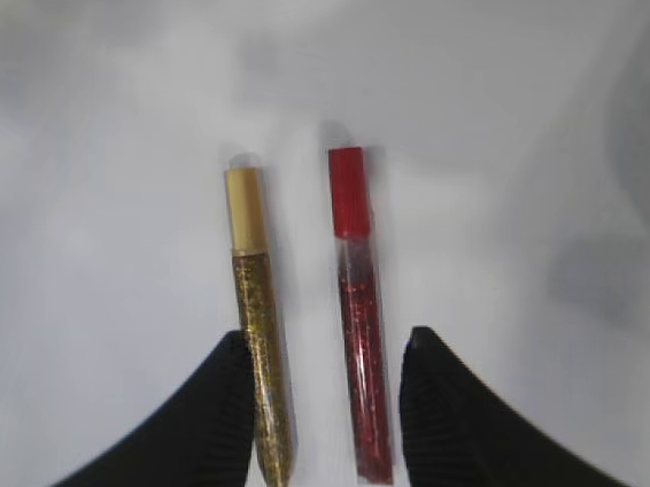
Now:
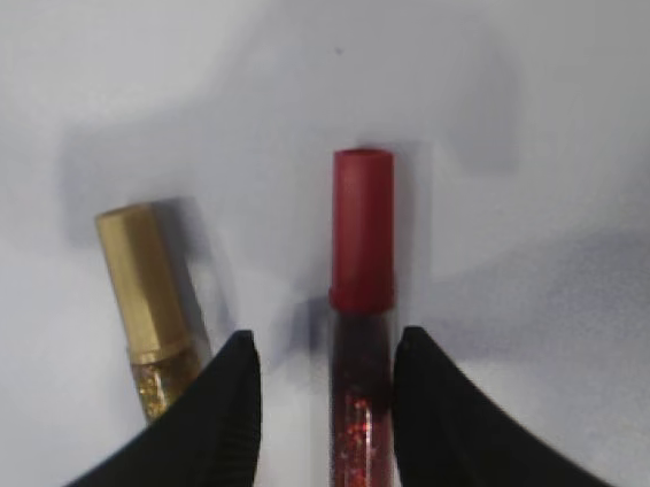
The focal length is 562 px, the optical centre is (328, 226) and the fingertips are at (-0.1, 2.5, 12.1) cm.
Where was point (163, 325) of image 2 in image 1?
[255, 235]
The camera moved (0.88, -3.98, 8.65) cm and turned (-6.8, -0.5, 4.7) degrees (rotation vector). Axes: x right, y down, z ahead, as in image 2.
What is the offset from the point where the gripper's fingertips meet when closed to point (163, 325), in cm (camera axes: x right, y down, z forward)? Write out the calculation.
In image 1: (255, 235)
Lens distortion: small
Without the rotation = (255, 235) rotated by (6.8, 0.5, -4.7) degrees = (258, 174)
Disparity in y = 174 - 325 = -151 px
Pixels from centre = 174 - 226 = -52 px
Depth = (focal length * move down - pixels from centre * move ahead) / disparity = (562 * (-3.98) - (-52) * 8.65) / (-151) = (-2236.76 - (-449.8)) / (-151) = -1786.96 / (-151) = 11.8 cm
Right of the camera = (x - centre x) * depth / focal length = (163 - 328) * 11.8 / 562 = -3.5 cm
Down from the camera = (y - centre y) * depth / focal length = (325 - 226) * 11.8 / 562 = 2.1 cm
From the fingertips = (right, down, depth) - fingertips = (-3.5, 2.1, 11.8) - (-0.1, 2.5, 12.1) = (-3.4, -0.4, -0.3) cm
If I closed now, would that point be between the fingertips? maybe
